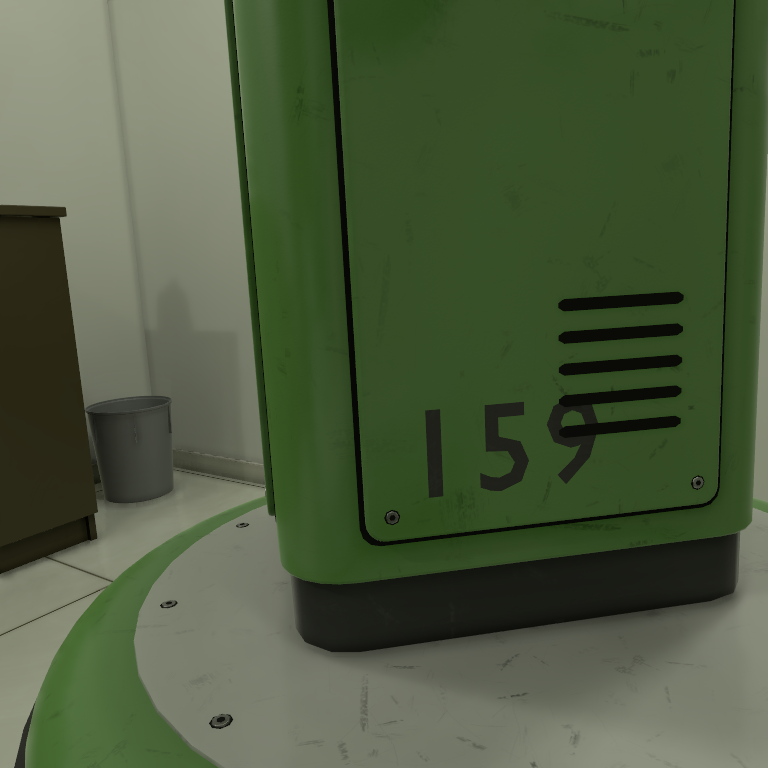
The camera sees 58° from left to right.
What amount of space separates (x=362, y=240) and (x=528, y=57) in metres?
0.078

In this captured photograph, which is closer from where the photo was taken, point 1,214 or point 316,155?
point 316,155

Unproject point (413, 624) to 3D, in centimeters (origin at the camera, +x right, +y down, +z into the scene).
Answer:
(1.1, 8.7, 25.1)

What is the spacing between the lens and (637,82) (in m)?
0.226

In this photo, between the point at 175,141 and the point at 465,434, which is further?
the point at 175,141

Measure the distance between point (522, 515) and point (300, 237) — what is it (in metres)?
0.122

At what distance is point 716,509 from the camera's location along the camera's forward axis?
26.1 cm

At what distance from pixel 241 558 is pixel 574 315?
0.658 feet

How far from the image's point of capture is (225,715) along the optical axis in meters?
0.219

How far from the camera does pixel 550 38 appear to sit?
219 millimetres

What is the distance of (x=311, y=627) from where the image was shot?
0.833 ft

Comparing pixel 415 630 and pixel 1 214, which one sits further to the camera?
pixel 1 214

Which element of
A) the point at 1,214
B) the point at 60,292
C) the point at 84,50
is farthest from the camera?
the point at 84,50

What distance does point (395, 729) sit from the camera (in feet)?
0.685

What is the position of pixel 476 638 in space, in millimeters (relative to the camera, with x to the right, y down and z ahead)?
(34, 94, 256)

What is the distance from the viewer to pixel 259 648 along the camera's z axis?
10.12 inches

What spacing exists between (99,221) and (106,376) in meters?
0.481

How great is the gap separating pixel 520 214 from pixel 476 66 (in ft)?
0.156

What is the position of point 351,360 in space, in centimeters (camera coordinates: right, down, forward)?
(-1.1, -0.8, 22.7)

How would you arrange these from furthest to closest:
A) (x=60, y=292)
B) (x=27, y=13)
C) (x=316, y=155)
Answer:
(x=27, y=13) → (x=60, y=292) → (x=316, y=155)

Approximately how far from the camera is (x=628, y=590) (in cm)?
26.5

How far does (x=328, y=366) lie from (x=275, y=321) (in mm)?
24

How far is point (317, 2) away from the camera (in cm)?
20.8
